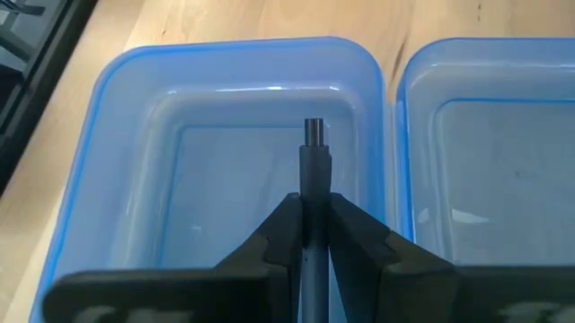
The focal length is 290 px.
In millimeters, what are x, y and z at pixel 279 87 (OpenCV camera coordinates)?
(-5, -44, 172)

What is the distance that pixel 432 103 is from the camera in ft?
0.500

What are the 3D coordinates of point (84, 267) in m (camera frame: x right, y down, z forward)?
(-0.113, 0.059, 0.159)

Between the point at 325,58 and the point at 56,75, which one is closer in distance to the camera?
the point at 325,58

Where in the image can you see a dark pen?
(314, 170)

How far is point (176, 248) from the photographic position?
158 mm

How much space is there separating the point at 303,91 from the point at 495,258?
12.5cm

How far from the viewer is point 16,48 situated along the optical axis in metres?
0.216

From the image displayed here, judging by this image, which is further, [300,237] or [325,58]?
[325,58]

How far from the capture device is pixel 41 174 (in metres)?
0.188

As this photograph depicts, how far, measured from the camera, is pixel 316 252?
0.309ft

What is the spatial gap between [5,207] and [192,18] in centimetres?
17.4

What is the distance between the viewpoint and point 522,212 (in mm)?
131

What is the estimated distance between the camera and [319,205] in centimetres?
9.3

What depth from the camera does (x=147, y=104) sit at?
7.32 inches

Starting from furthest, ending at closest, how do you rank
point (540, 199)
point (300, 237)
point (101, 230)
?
1. point (101, 230)
2. point (540, 199)
3. point (300, 237)

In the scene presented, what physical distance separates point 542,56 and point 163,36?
22.2cm

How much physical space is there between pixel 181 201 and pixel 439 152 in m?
0.140
